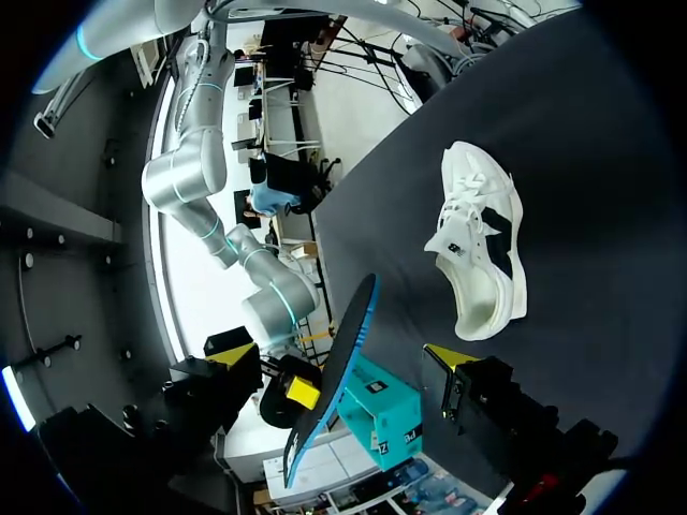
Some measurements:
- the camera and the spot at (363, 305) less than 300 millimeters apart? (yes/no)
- Yes
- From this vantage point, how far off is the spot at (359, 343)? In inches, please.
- I'd estimate 6.2 inches.
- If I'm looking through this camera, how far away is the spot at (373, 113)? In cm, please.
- About 166.0 centimeters from the camera.
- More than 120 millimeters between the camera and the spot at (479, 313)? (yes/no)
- Yes
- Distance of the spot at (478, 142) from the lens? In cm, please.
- Looks like 27.5 centimeters.
